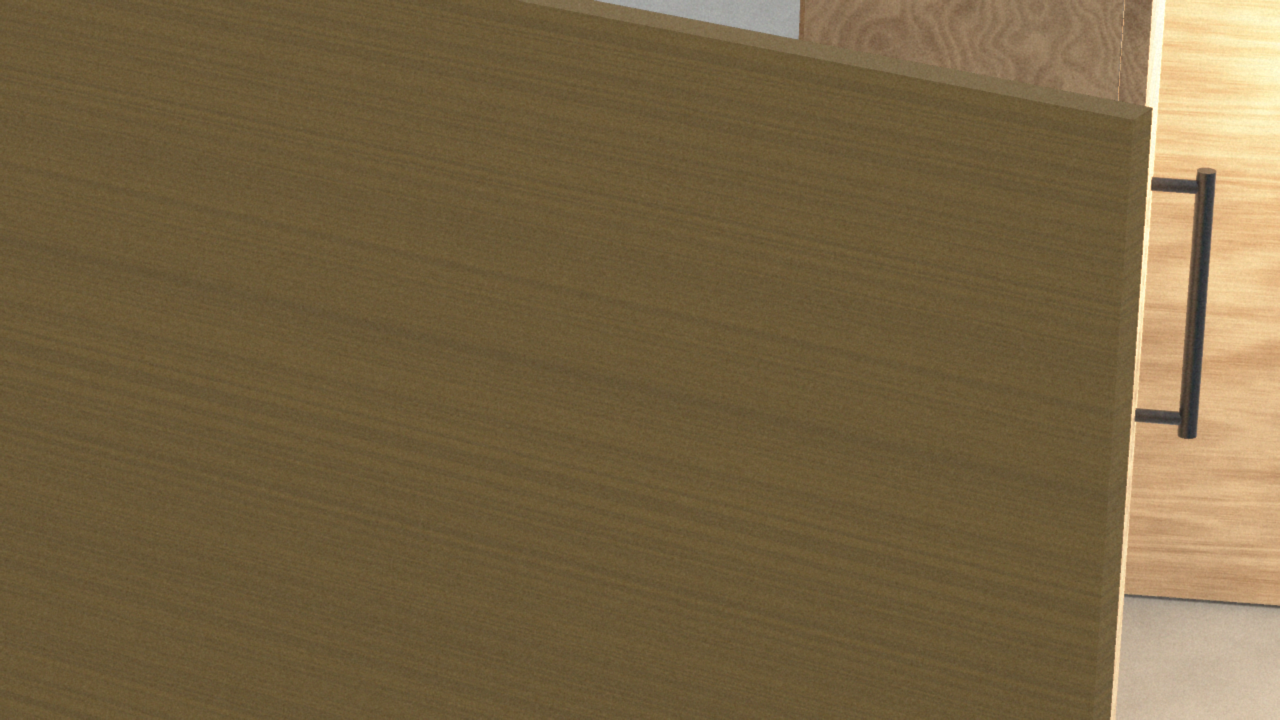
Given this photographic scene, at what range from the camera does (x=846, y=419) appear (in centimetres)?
207.1

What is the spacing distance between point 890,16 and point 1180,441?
621mm

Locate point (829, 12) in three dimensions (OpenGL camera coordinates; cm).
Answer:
(9.6, 17.7, -237.4)

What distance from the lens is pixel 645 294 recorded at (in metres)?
2.104

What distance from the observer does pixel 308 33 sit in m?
2.154

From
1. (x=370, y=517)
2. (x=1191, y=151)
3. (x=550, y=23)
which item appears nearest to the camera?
(x=550, y=23)

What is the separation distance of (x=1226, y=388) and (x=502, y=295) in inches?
33.97

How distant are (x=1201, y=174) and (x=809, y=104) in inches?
23.44

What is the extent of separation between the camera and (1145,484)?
9.587ft

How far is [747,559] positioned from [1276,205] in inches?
32.35

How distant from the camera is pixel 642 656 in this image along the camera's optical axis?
2.167 meters

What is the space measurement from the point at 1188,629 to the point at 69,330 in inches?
35.47

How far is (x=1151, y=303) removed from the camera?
9.444ft

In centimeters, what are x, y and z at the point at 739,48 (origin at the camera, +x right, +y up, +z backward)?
(4.3, 13.6, -204.0)

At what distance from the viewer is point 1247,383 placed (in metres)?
2.890

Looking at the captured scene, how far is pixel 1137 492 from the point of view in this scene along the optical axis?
292.5 cm

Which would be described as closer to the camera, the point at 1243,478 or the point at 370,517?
the point at 370,517

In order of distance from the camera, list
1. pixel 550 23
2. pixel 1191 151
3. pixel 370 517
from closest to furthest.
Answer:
pixel 550 23
pixel 370 517
pixel 1191 151

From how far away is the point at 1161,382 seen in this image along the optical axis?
2.896 metres

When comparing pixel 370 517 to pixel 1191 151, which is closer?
pixel 370 517

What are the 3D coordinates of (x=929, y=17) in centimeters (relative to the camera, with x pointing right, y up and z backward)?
(14.7, 17.4, -236.7)

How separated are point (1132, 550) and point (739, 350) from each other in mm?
900
